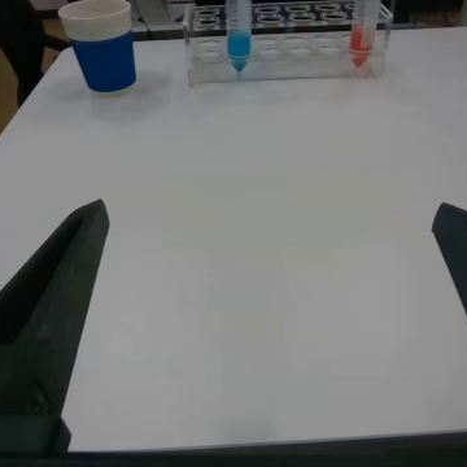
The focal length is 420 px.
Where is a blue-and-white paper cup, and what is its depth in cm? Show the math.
Location: (96, 21)
Edge pixels: (73, 48), (131, 43)
Size in pixels = √((131 - 73)² + (48 - 43)²) = 58 px
Real size ≈ 6.4 cm
Distance from the camera = focal length · real size / size in pixels = 420 · 6.4 / 58 = 46.3 cm
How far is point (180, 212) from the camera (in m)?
0.345
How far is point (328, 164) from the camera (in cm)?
38.6
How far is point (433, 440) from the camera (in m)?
0.212
